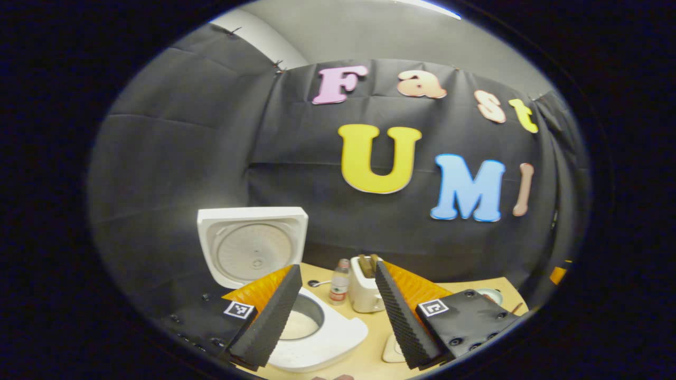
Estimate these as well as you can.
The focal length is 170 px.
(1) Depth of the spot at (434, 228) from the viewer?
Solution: 636 mm from the camera.
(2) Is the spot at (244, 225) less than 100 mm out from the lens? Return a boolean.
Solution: false
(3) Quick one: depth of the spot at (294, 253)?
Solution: I'd say 419 mm.
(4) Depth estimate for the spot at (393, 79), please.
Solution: Roughly 643 mm from the viewpoint.
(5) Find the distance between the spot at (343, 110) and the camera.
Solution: It's 714 mm away.
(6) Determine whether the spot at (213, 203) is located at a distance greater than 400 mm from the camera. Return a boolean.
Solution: true
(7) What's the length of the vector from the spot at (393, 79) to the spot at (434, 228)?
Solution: ~851 mm
